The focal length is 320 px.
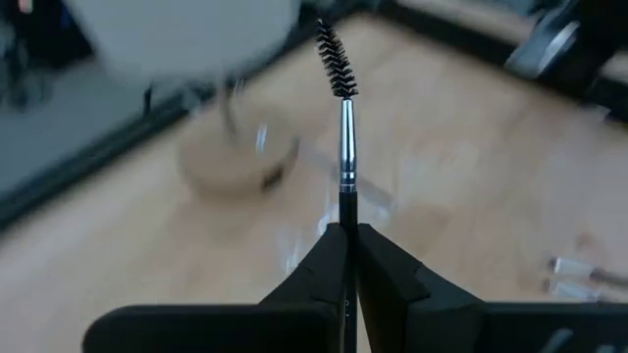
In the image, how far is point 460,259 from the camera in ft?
1.049

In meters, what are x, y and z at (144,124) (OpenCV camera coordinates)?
(-0.225, -0.072, 0.413)

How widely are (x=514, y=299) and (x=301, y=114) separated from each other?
1.062ft

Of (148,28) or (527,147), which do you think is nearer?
(148,28)

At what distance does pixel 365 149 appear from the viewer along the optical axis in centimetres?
40.4

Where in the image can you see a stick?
[343, 147]

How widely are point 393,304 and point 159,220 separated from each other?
341 mm

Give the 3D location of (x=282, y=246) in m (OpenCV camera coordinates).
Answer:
(-0.036, 0.070, 0.329)

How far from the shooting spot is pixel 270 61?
0.503 meters

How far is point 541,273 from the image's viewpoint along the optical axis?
311 mm

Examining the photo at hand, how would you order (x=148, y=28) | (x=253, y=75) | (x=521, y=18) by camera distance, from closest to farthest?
(x=148, y=28) → (x=253, y=75) → (x=521, y=18)

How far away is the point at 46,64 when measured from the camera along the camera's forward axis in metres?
1.830

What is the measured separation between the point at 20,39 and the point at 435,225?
2296 mm

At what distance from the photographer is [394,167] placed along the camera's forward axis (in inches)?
15.24

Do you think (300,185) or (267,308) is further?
(300,185)

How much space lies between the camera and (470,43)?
52.0cm

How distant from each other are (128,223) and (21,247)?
10.7cm

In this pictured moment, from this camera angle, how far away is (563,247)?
326 mm
